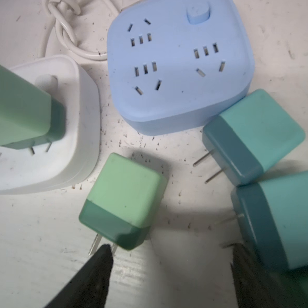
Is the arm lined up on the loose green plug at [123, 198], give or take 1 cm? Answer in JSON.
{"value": false}
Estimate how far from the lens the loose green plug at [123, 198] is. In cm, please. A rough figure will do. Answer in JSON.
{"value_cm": 10}
